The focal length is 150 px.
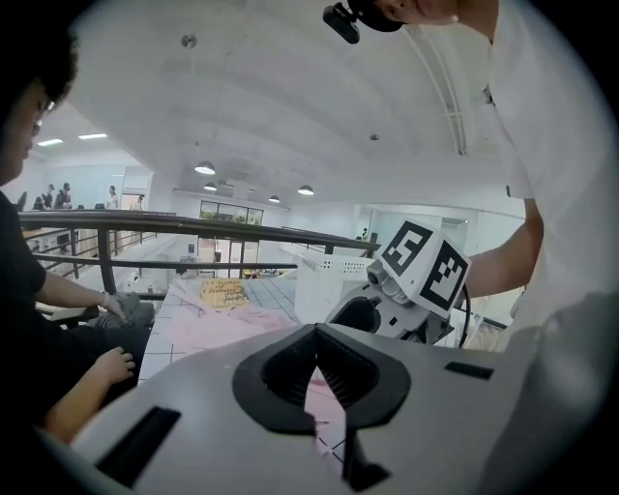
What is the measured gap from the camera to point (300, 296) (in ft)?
1.447

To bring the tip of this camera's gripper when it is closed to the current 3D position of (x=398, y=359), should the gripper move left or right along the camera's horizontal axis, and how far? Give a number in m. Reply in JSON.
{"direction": "right", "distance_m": 0.035}

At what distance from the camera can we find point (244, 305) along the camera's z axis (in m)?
0.415

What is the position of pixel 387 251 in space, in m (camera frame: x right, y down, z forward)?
(0.088, 0.007, 0.154)

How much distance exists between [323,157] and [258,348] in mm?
3856

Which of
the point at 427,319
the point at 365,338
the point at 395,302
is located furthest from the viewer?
the point at 395,302

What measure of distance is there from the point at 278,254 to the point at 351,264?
5.076m

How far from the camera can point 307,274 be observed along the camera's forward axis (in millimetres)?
394

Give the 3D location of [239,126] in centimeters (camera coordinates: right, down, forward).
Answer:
(-151.6, -257.5, 240.4)

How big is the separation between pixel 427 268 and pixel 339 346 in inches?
3.51

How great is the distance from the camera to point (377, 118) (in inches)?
72.73

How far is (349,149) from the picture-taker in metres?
2.783

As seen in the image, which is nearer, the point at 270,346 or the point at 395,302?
the point at 270,346

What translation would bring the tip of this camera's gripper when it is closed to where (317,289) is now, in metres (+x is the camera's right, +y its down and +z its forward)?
(0.010, 0.053, 0.235)

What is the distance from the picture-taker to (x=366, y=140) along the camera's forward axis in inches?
95.65

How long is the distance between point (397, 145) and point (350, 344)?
3.510 m

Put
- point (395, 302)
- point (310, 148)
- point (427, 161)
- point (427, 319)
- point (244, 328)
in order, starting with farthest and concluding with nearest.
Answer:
1. point (310, 148)
2. point (427, 161)
3. point (244, 328)
4. point (395, 302)
5. point (427, 319)

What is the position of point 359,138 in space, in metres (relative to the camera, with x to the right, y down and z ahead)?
(0.974, -2.137, 2.422)

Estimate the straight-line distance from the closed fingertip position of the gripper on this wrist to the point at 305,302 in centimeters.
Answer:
32.2

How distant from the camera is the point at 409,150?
232.3 centimetres

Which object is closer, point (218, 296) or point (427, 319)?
point (427, 319)

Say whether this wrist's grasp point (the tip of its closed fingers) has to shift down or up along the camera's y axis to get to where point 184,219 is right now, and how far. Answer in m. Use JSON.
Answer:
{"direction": "up", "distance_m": 0.179}

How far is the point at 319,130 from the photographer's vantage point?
94.23 inches

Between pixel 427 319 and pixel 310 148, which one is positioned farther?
pixel 310 148

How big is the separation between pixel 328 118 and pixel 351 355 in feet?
10.218

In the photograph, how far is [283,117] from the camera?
218.0cm

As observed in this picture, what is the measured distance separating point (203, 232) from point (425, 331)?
0.830m
